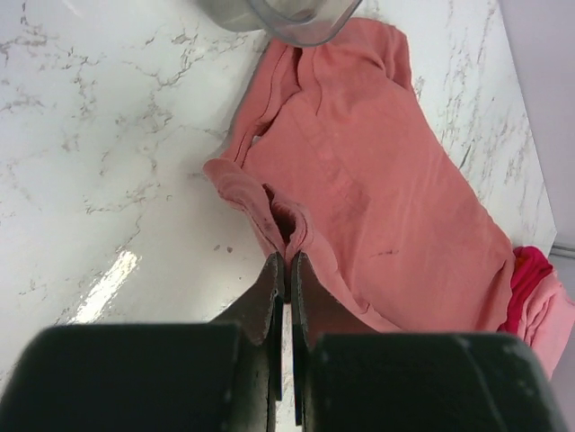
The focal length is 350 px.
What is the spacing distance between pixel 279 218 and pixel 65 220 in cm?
13.7

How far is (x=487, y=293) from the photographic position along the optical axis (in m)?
0.615

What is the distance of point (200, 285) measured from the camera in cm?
27.4

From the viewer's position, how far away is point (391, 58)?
35.8 cm

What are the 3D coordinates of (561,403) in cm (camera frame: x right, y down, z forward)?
(56.0, 38.8, 72.7)

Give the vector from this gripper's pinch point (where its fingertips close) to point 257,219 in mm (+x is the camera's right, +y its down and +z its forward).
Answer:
(-15, -18, 14)

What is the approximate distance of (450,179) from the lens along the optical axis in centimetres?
46.9

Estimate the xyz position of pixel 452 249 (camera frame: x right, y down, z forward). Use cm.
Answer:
(23.4, 4.7, 51.4)

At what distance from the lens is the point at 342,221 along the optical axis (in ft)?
1.150

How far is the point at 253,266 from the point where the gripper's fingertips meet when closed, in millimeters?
159

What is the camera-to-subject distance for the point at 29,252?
0.662ft

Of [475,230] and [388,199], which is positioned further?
[475,230]

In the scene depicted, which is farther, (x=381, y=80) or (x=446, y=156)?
(x=446, y=156)

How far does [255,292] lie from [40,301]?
181 millimetres

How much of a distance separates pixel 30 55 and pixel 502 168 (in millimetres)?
651

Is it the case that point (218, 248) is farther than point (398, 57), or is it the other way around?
point (398, 57)

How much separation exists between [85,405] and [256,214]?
0.448 feet

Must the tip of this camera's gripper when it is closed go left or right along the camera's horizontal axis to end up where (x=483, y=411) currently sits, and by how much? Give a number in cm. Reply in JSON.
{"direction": "right", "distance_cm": 1.8}

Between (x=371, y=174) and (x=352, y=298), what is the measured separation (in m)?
0.131

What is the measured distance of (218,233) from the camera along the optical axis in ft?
0.911

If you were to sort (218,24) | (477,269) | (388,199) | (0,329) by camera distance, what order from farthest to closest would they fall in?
(477,269)
(388,199)
(218,24)
(0,329)

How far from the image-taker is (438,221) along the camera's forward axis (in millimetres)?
478

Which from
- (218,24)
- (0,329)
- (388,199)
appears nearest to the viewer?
(0,329)

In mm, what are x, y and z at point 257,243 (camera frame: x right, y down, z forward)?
(-30, 22, 302)

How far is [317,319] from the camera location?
7.9cm

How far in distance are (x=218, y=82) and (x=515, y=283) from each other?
0.633 m

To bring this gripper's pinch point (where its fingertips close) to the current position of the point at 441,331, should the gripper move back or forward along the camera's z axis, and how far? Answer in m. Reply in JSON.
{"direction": "back", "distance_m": 0.116}
